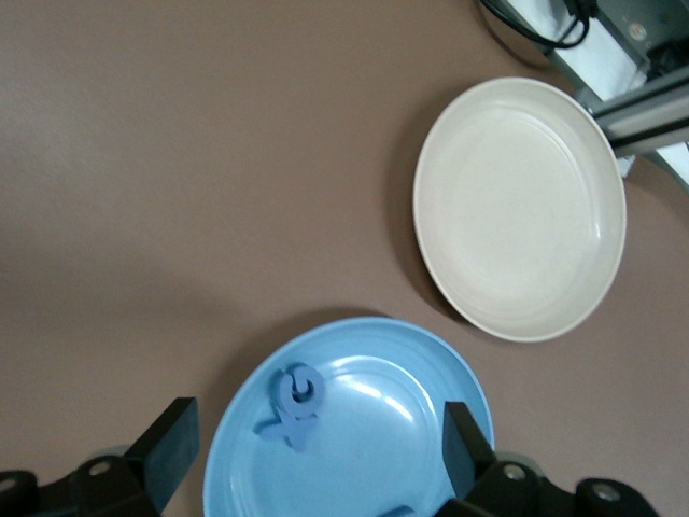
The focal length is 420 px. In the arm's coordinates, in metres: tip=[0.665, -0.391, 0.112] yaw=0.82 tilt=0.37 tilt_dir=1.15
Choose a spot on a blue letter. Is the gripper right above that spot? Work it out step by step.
Blue letter: at (294, 405)
Going straight down, the gripper lands at: (276, 369)
Gap right in the image ≈ 0.011 m
Gap up in the image ≈ -0.025 m
Image right, in the arm's axes = (cos(yaw), sin(yaw)) = (cos(0.82), sin(0.82)) = (0.682, 0.731)
Image up, in the arm's axes = (-sin(yaw), cos(yaw)) = (-0.731, 0.682)
Move = gap right × image right + gap up × image up = 0.011 × (0.682, 0.731) + (-0.025) × (-0.731, 0.682) = (0.026, -0.009) m
New position = tip + move = (0.665, -0.391) + (0.026, -0.009) = (0.691, -0.400) m
Distance to move = √(0.026² + (-0.009)²) = 0.028 m
Lined up (within 0.02 m)? 0.028 ≥ 0.02, so no
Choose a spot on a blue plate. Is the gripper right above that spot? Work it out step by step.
Blue plate: at (355, 464)
Going straight down, the gripper lands at: (276, 369)
Gap right in the image ≈ 0.056 m
Gap up in the image ≈ -0.075 m
Image right, in the arm's axes = (cos(yaw), sin(yaw)) = (cos(0.82), sin(0.82)) = (0.682, 0.731)
Image up, in the arm's axes = (-sin(yaw), cos(yaw)) = (-0.731, 0.682)
Move = gap right × image right + gap up × image up = 0.056 × (0.682, 0.731) + (-0.075) × (-0.731, 0.682) = (0.093, -0.010) m
New position = tip + move = (0.665, -0.391) + (0.093, -0.010) = (0.758, -0.401) m
Distance to move = √(0.093² + (-0.010)²) = 0.094 m
Lined up (within 0.02 m)? 0.094 ≥ 0.02, so no
